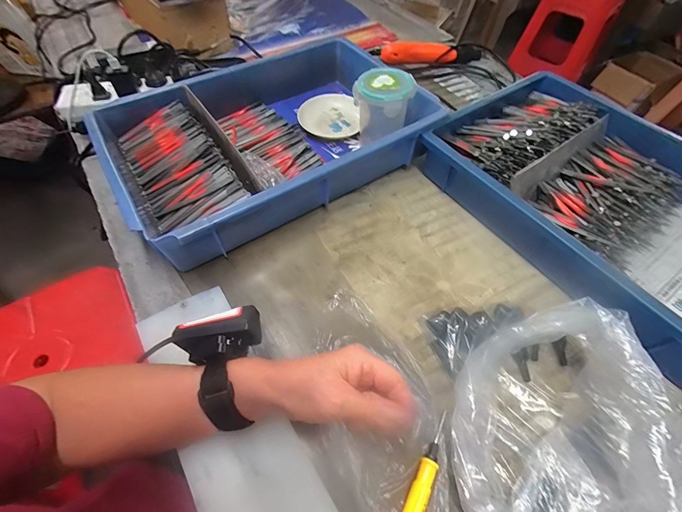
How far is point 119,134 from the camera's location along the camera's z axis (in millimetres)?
482

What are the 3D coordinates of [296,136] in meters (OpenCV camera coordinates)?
(-0.069, -0.185, 0.503)

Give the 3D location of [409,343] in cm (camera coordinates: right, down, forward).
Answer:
(7.6, 9.7, 35.7)

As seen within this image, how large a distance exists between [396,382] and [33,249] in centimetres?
154.2

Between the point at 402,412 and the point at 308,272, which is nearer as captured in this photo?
the point at 402,412

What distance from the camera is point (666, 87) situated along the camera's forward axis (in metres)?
1.435

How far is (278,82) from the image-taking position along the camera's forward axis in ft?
1.867

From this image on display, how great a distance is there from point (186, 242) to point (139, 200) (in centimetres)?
11.6

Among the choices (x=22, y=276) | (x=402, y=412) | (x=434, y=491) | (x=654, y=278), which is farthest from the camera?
(x=22, y=276)

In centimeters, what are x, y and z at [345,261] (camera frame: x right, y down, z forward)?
(0.5, 0.7, 41.7)

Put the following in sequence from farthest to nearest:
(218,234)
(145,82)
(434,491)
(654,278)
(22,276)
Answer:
(22,276) > (145,82) > (654,278) > (218,234) > (434,491)

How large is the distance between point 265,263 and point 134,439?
0.213 metres

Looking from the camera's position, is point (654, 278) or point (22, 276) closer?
point (654, 278)

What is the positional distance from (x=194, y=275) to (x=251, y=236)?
0.084 m

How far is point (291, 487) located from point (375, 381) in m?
0.120

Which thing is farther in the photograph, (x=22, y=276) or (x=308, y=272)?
(x=22, y=276)

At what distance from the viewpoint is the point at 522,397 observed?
325 millimetres

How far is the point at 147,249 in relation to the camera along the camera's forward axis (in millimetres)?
410

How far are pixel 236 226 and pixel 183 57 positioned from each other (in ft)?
1.363

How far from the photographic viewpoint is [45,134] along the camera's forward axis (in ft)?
3.978

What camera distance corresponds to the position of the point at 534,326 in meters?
0.298

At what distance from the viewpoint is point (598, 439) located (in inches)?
11.33

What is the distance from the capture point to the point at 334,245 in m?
0.427
